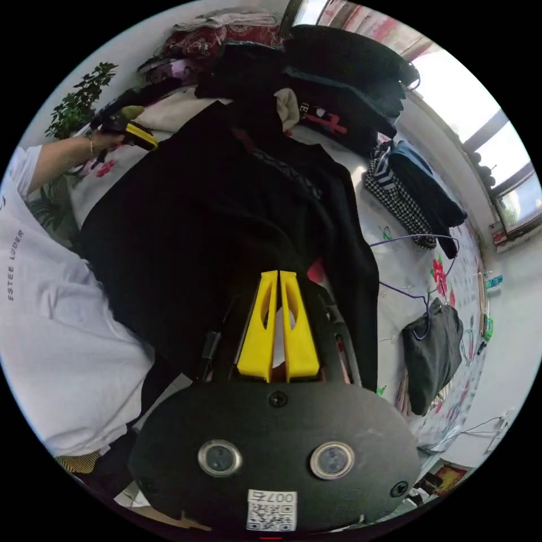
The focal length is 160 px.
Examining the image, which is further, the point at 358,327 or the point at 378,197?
the point at 378,197

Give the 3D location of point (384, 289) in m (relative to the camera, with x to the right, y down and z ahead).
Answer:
(0.267, 0.031, 0.323)

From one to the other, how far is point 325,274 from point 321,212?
0.420 ft

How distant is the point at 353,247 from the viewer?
11.15 inches

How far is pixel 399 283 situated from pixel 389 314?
96mm

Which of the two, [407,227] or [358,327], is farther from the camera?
[407,227]

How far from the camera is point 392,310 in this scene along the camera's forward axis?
0.317 m

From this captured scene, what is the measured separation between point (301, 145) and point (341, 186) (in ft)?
0.617

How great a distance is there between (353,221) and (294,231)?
13.9 centimetres

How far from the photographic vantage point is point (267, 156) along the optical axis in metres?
0.328

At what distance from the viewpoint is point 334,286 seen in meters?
0.295

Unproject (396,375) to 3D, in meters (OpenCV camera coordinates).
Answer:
(0.325, 0.257, 0.287)

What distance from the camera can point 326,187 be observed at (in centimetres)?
32.6

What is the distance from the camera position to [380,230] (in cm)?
36.3

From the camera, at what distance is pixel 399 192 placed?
0.345 m

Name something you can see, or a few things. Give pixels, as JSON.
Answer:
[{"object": "green plant", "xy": [79, 101]}, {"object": "flowered bedsheet", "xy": [444, 269]}, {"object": "windows", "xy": [480, 113]}, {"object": "dark cloth", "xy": [226, 226]}, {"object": "dark bag", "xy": [432, 350]}]

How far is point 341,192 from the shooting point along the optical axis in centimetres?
32.5
